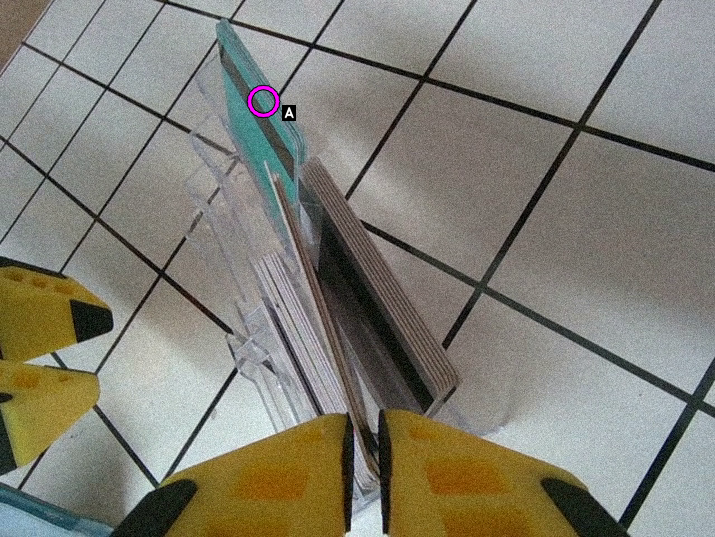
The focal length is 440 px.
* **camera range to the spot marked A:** 16.7 centimetres.
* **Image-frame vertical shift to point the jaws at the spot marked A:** Up.
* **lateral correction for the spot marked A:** Left by 3.8 centimetres.
